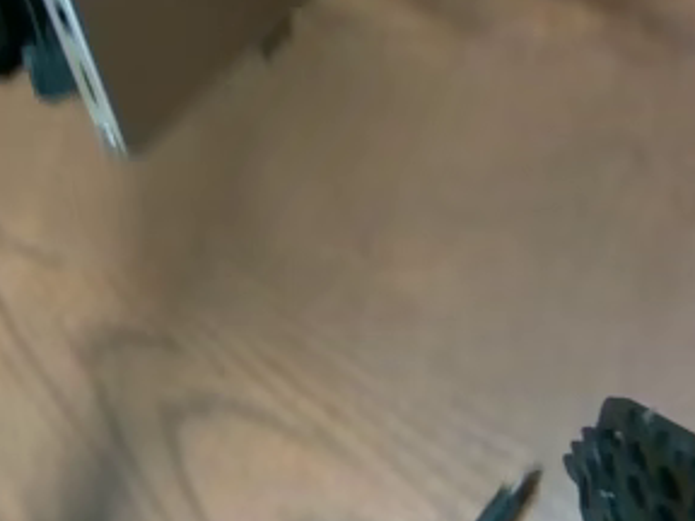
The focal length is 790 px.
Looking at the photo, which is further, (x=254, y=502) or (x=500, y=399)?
(x=254, y=502)

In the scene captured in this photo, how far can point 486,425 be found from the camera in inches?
11.32

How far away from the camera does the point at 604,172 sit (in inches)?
10.94

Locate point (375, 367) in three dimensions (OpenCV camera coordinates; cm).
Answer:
(1.0, 4.2, 32.3)

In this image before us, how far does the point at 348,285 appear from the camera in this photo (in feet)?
1.12

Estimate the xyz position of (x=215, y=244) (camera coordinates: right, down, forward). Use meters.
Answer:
(-0.069, -0.008, 0.402)

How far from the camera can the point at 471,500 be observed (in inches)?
11.25

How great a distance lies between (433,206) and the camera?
0.32 metres

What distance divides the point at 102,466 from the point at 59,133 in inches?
9.80

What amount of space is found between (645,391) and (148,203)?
0.29 meters

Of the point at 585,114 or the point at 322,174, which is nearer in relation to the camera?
the point at 585,114

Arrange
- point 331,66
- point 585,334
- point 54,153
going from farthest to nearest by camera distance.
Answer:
point 54,153 > point 331,66 > point 585,334

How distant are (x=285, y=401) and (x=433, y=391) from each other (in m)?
0.08

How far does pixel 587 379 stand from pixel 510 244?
0.178ft

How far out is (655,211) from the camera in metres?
0.27

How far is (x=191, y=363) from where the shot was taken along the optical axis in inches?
15.64

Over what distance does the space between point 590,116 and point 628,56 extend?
2.3cm

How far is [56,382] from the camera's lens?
47.8cm

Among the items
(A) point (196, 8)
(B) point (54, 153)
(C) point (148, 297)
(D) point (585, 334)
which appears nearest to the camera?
(A) point (196, 8)

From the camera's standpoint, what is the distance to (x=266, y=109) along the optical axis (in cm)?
39.7

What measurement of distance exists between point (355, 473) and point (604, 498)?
0.24m

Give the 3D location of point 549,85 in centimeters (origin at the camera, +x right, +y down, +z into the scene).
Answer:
(7.2, -6.4, 29.7)

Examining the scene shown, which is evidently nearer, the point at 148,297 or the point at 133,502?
the point at 133,502
